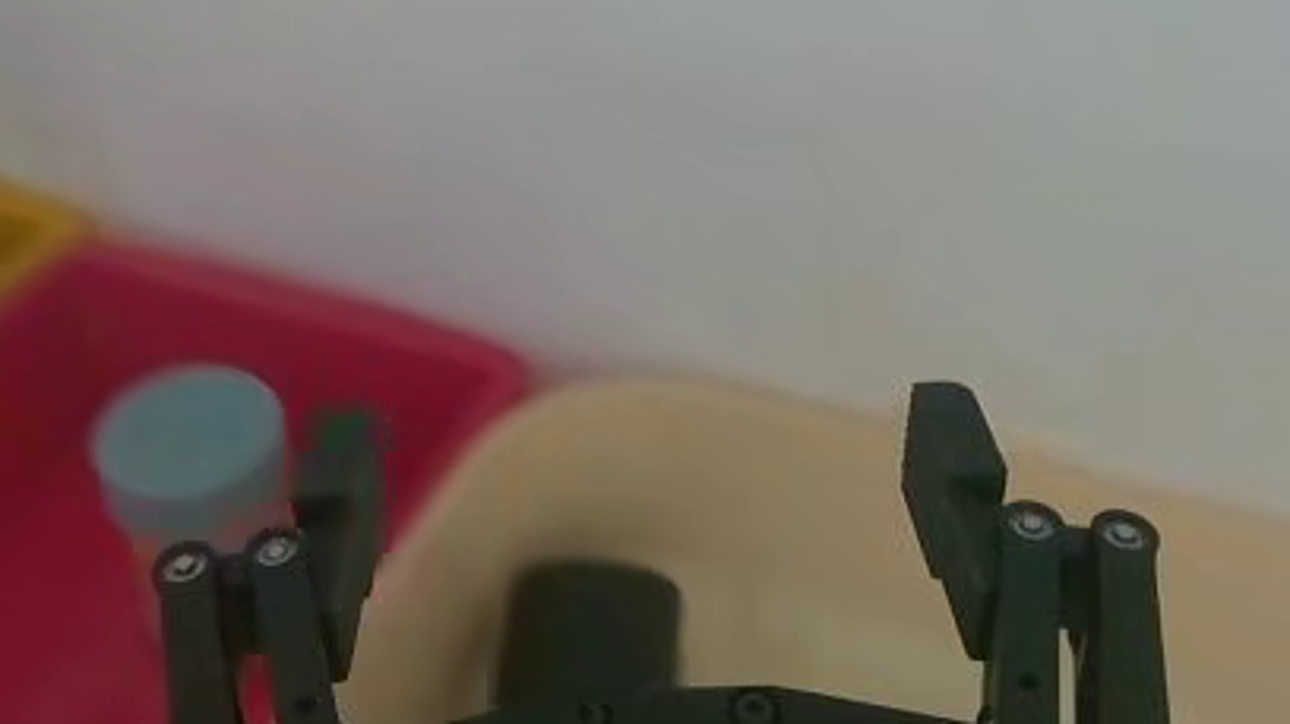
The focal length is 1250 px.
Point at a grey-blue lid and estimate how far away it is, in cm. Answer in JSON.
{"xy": [191, 444], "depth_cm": 33.1}
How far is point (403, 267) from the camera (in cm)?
41.3
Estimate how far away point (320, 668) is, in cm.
13.5
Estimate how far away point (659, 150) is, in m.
0.345
